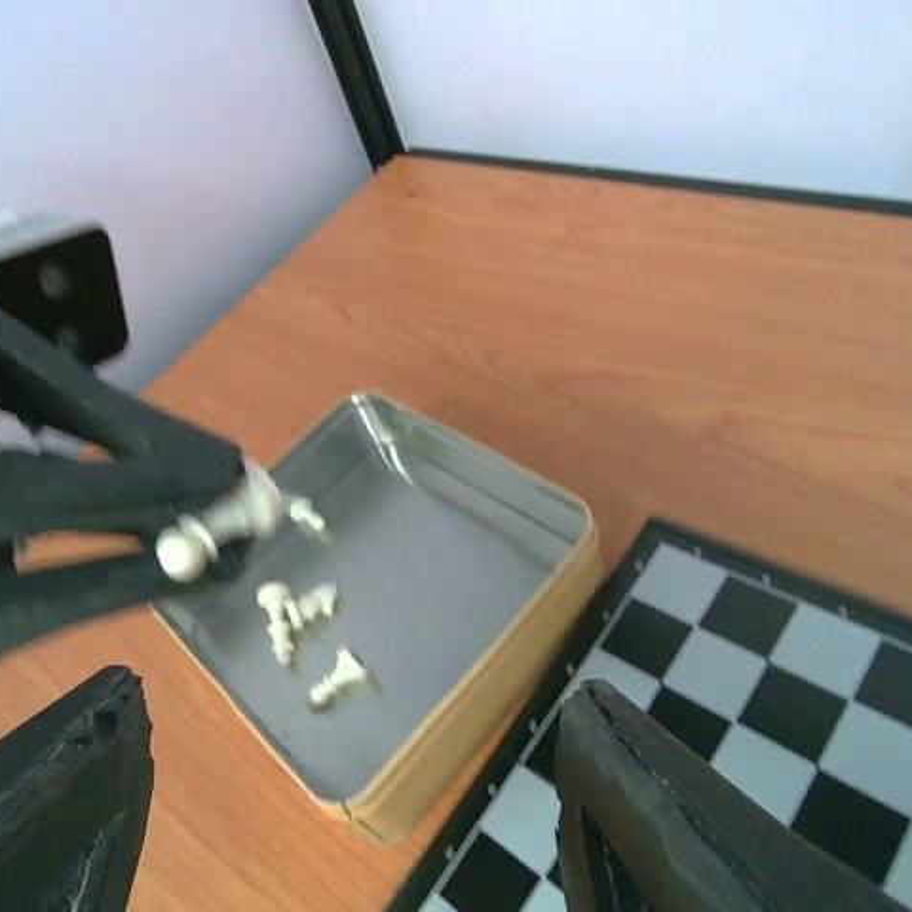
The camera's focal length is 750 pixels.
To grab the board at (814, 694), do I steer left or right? Right.
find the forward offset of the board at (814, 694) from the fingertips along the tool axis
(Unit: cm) 15.4 cm.
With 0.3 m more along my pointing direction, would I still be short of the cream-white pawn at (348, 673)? No.
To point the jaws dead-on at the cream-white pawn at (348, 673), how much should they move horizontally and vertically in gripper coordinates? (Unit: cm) Left by 0.6 cm and down by 21.5 cm.
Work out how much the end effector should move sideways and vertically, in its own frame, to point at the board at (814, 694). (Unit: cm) Right by 18.7 cm and down by 15.5 cm.
